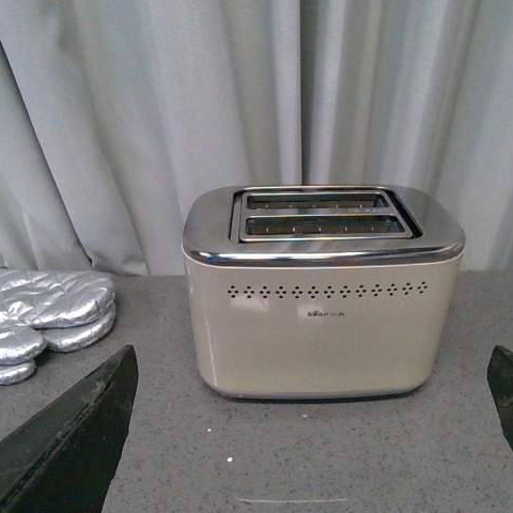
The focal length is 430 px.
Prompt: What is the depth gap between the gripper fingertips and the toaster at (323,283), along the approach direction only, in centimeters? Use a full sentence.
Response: The forward distance from the fingertips along the approach axis to the toaster at (323,283) is 21.7 cm.

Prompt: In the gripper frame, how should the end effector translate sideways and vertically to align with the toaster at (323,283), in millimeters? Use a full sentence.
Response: The alignment correction needed for the toaster at (323,283) in the tool frame is 35 mm to the right and 121 mm down.

